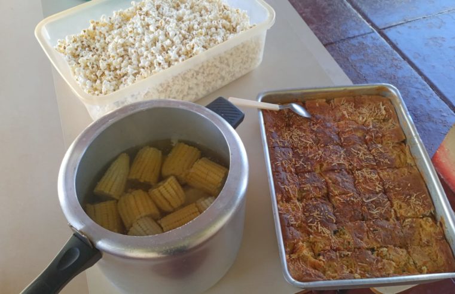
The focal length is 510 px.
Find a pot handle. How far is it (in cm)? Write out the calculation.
Location: (226, 111)
Edges: (212, 101), (241, 121)
Apparent span = sqrt((241 - 212)**2 + (121 - 101)**2) = 35 px
Actual span ~ 5.1 cm
Distance from the camera = focal length * actual span / apparent span = 510 * 5.1 / 35 = 74.3 cm
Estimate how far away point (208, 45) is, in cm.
87.5
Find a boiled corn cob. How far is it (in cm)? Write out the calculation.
Location: (114, 178)
Edges: (103, 196), (127, 154)
Apparent span = sqrt((127 - 103)**2 + (196 - 154)**2) = 48 px
Actual span ~ 6.6 cm
Distance from the camera = focal length * actual span / apparent span = 510 * 6.6 / 48 = 70.1 cm
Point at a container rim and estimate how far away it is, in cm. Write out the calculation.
Location: (172, 236)
Edges: (61, 202), (247, 177)
Apparent span = sqrt((247 - 61)**2 + (202 - 177)**2) = 188 px
Actual span ~ 22.1 cm
Distance from the camera = focal length * actual span / apparent span = 510 * 22.1 / 188 = 60.0 cm
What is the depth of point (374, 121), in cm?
90.3
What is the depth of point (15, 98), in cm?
94.6
